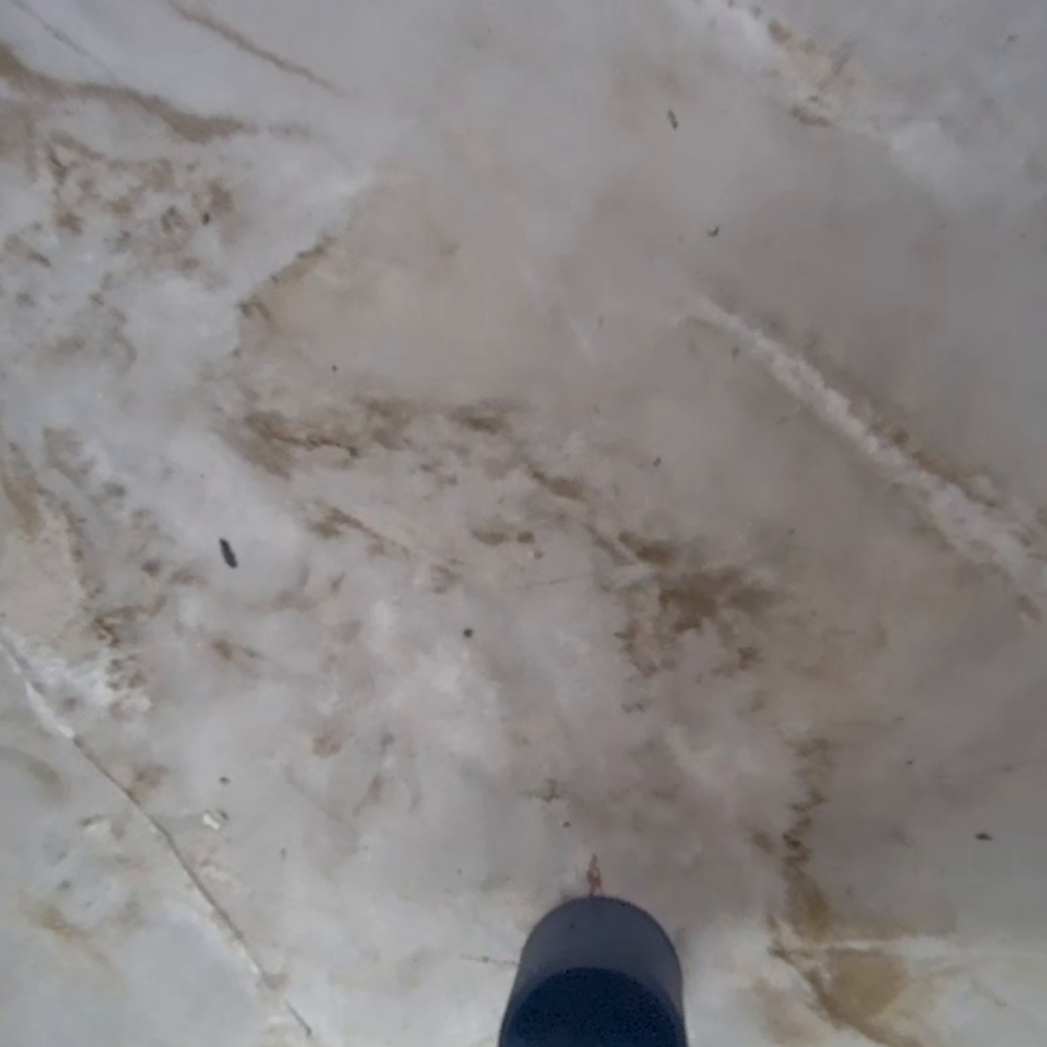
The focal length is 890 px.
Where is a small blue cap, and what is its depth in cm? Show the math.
Position in the image: (593, 1037)
Opposite edges: (500, 1024), (685, 1024)
Size in pixels = 685 - 500 = 185 px
Real size: about 2.4 cm
Depth = focal length * real size / size in pixels = 890 * 2.4 / 185 = 11.5 cm
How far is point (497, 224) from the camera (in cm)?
13.5
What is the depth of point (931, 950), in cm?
13.4
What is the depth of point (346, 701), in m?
0.14
